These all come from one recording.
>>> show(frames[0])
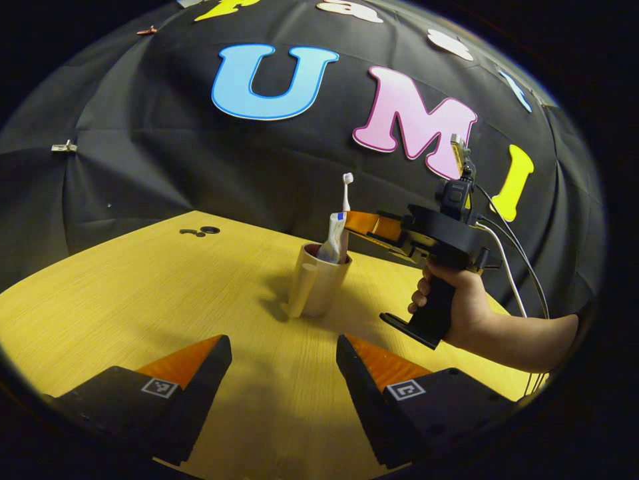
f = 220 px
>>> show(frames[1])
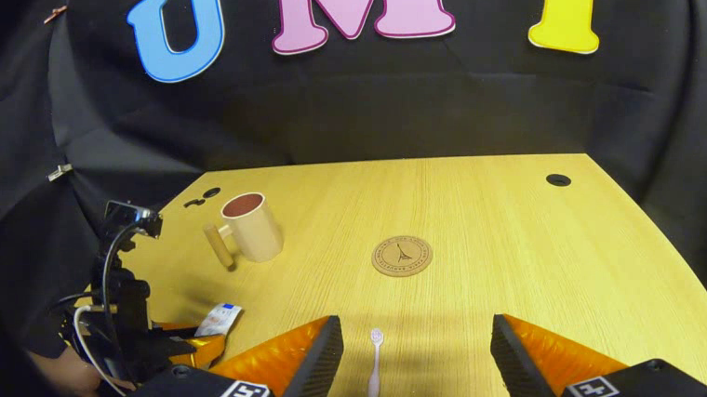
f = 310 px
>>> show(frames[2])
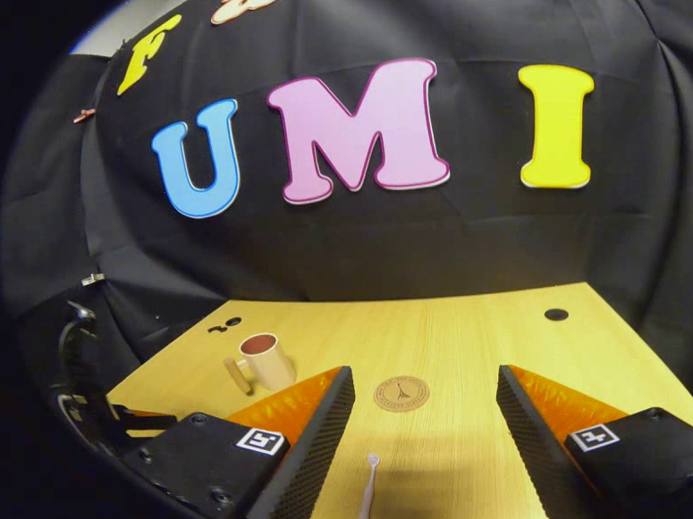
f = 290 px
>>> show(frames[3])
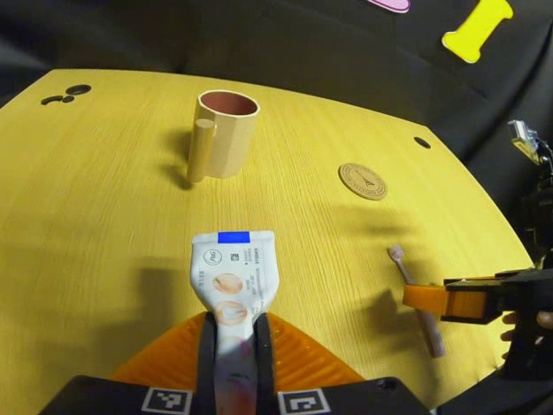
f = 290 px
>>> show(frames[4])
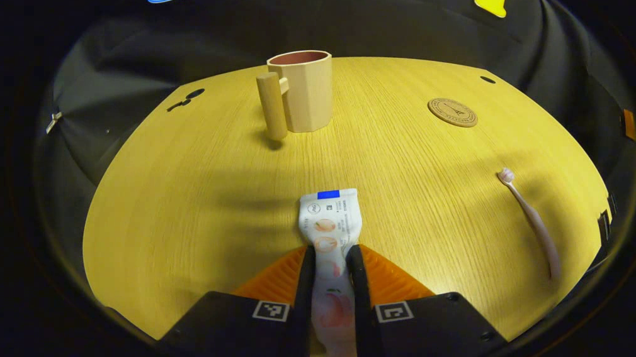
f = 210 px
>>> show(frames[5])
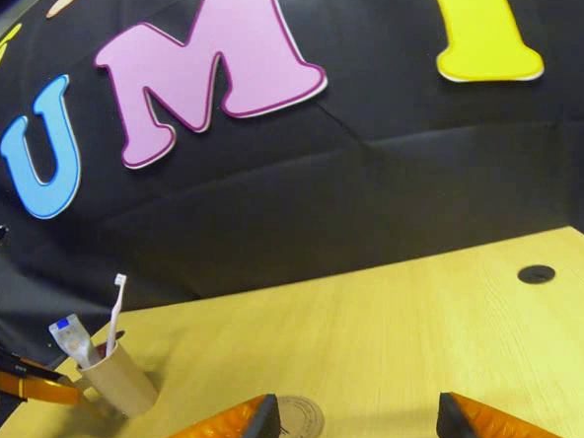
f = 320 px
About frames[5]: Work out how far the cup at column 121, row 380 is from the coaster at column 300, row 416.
248 millimeters
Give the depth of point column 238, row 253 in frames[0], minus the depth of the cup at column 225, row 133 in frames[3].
109 millimeters
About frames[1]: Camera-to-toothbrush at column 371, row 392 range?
250 millimeters
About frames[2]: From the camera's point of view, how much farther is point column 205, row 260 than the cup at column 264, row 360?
353 millimeters
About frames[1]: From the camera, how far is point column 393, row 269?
414 millimeters
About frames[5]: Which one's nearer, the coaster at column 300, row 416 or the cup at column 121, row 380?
the coaster
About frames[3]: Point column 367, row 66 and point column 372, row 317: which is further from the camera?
point column 367, row 66
